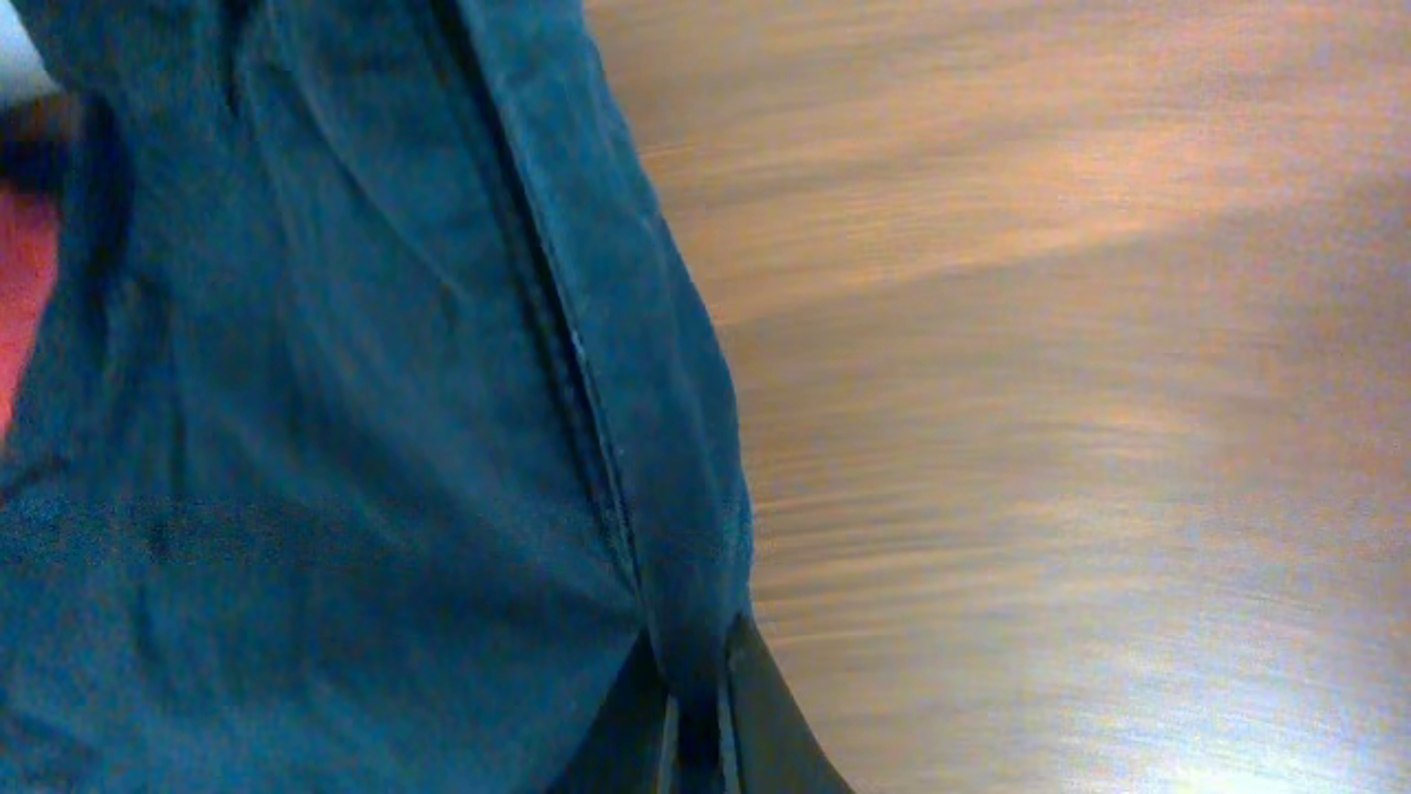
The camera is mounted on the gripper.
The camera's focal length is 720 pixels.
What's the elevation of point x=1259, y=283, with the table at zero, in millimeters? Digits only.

0

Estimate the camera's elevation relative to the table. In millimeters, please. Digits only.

230

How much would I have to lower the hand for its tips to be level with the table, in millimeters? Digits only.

135

